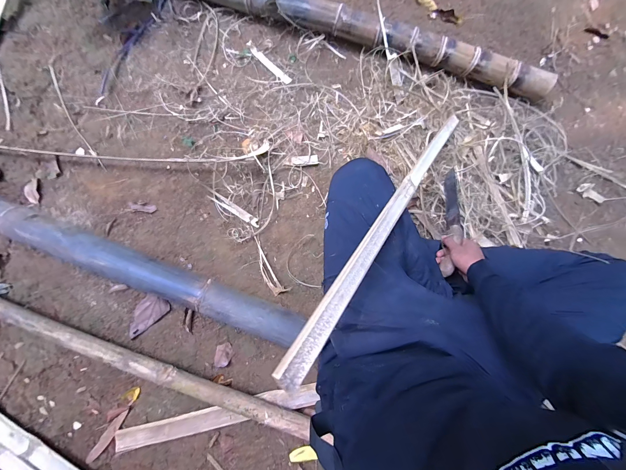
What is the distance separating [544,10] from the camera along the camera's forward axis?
0.994 meters

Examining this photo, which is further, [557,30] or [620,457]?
[557,30]

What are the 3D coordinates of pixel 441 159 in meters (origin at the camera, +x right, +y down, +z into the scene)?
(0.376, -0.220, 0.817)

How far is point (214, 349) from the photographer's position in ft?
2.372

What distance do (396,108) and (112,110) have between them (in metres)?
0.872

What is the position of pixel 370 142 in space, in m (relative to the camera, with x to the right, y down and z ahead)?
(0.171, -0.273, 0.827)

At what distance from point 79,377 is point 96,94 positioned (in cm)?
82.0

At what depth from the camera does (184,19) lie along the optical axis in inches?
36.55

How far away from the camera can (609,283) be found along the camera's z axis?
494 mm

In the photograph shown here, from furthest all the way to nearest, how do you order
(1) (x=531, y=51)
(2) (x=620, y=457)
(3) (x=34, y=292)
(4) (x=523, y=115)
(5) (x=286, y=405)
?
(1) (x=531, y=51) > (4) (x=523, y=115) > (3) (x=34, y=292) > (5) (x=286, y=405) > (2) (x=620, y=457)

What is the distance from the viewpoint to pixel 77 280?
2.458ft

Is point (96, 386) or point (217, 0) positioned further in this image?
point (217, 0)

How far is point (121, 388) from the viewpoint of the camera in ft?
2.346

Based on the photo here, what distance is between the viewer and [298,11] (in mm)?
856

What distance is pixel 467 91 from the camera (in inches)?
33.71

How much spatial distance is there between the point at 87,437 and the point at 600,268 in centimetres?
117.7

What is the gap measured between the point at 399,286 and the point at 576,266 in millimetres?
341

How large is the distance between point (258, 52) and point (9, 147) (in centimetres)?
79.5

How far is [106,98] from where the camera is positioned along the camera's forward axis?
0.868m

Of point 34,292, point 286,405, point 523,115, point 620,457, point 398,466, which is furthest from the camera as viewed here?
point 523,115

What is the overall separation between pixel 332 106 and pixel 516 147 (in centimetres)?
55.9

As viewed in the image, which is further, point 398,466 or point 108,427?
point 108,427

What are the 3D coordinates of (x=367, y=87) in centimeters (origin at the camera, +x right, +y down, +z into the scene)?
(17.4, -46.8, 88.3)
